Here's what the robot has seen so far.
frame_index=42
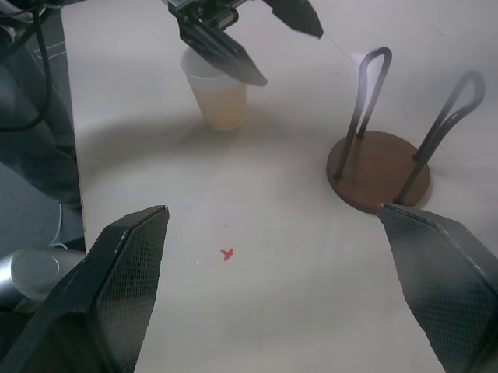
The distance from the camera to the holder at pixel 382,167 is 326 millimetres.
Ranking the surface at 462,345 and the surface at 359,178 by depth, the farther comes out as the surface at 359,178.
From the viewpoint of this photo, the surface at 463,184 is 315 millimetres away.
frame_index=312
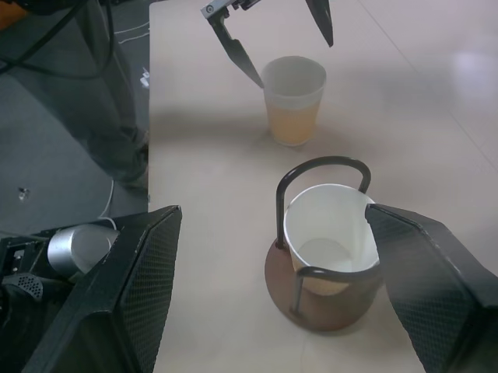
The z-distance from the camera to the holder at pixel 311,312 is 269 millimetres.
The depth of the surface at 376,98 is 409 millimetres.
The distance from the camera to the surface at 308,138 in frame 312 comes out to 376 millimetres.
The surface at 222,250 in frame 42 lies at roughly 295 millimetres from the camera.
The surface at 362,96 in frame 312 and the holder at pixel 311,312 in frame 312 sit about 290 millimetres from each other.
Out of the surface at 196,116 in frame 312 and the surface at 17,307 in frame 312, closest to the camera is the surface at 17,307 in frame 312.
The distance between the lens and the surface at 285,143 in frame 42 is 361 millimetres.
